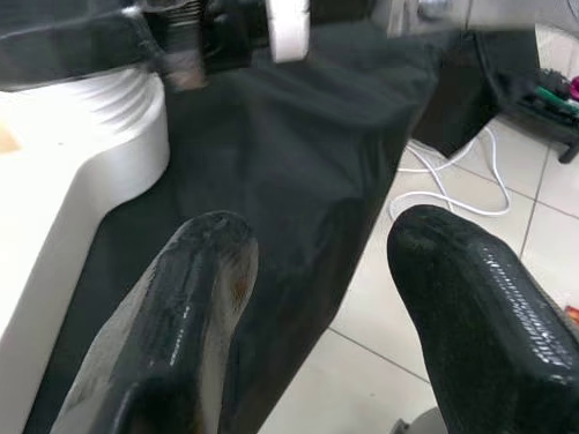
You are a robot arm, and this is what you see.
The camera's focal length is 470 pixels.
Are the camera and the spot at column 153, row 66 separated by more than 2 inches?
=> Yes
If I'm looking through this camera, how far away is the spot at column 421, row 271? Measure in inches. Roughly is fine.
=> 3 inches
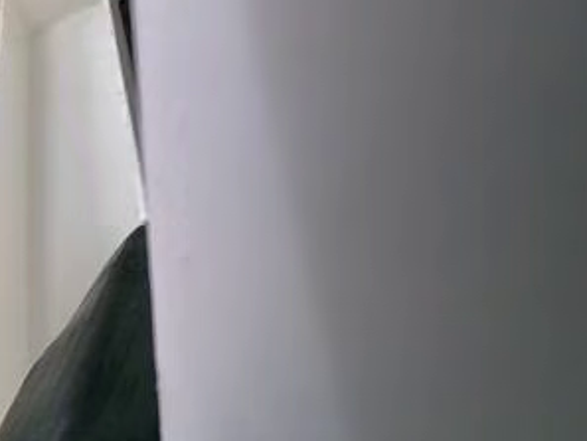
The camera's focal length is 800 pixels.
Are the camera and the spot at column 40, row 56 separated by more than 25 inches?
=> No
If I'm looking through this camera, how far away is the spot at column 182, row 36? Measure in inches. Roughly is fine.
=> 2 inches
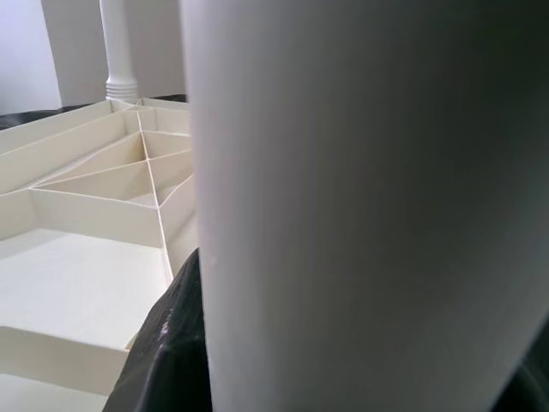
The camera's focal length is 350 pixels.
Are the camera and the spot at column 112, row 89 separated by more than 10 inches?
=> Yes
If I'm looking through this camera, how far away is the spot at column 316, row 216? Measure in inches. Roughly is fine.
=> 2 inches
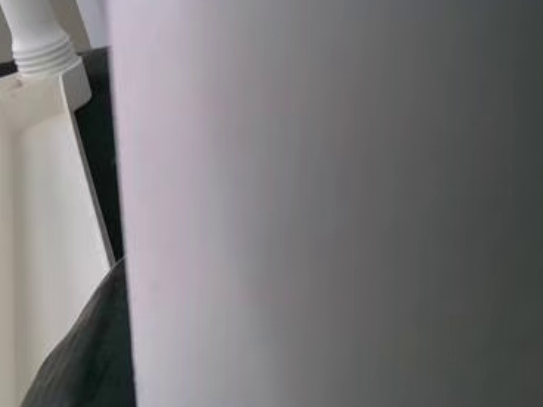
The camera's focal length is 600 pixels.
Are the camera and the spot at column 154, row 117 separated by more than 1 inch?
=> Yes
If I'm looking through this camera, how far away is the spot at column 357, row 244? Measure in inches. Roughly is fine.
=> 2 inches
